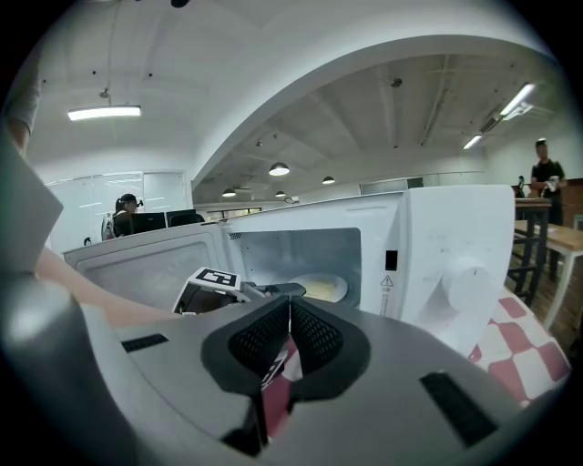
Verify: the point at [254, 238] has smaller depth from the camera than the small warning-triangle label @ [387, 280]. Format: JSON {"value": false}
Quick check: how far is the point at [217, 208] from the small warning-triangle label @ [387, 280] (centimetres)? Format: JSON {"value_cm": 623.6}
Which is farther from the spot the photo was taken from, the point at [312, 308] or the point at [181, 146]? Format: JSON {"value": "point at [181, 146]"}
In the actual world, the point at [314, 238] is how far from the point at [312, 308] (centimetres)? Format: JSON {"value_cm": 38.7}
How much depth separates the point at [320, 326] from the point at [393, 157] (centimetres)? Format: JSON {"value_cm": 363.2}
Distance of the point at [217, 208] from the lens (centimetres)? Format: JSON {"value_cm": 531.9}
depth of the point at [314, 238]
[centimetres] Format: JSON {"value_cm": 46.3}
